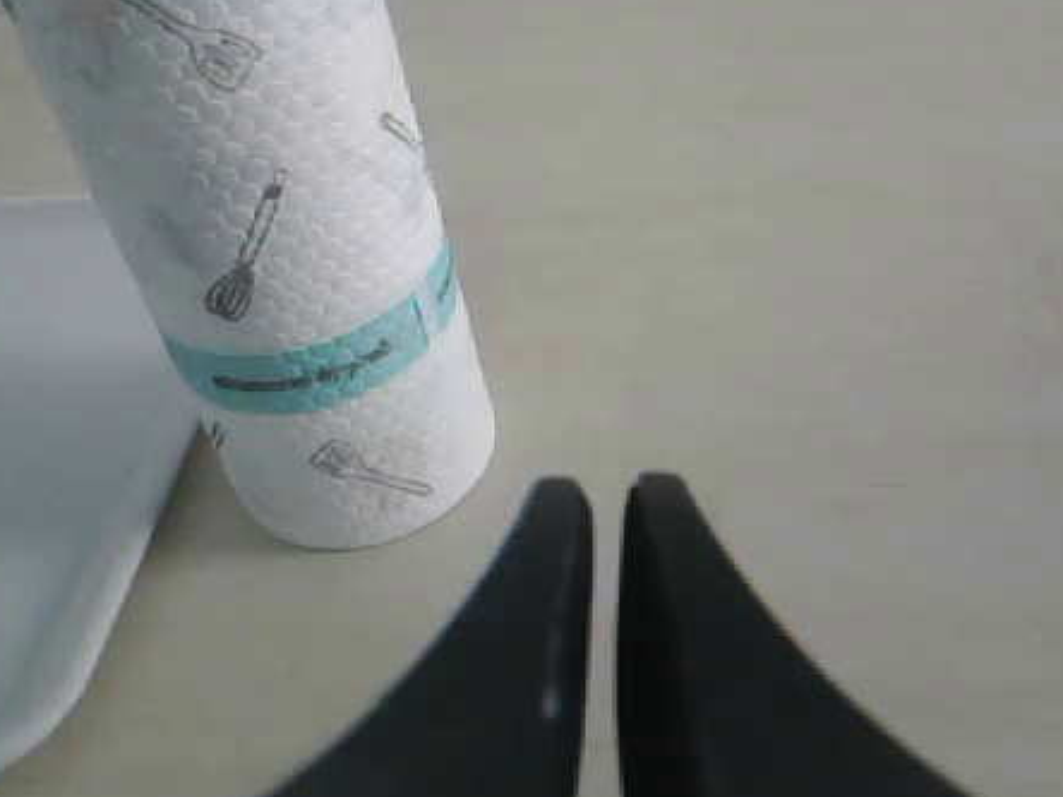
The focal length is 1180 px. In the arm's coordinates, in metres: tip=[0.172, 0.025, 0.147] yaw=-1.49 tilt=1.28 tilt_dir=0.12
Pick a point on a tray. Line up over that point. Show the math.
Tray: pixel (25, 421)
Spot straight below the gripper: below the image
Offset right in the image ≈ -0.217 m
Offset up in the image ≈ 0.209 m
Image right, in the arm's axes = (cos(yaw), sin(yaw)) = (cos(-1.49), sin(-1.49)) = (0.081, -0.997)
Image up, in the arm's axes = (-sin(yaw), cos(yaw)) = (0.997, 0.081)
Move = offset right × image right + offset up × image up = -0.217 × (0.081, -0.997) + 0.209 × (0.997, 0.081) = (0.191, 0.233) m
New position = tip + move = (0.172, 0.025) + (0.191, 0.233) = (0.363, 0.258) m
Length of the move = √(0.191² + 0.233²) = 0.301 m
Lined up to begin with (within 0.02 m)? 0.301 ≥ 0.02, so no
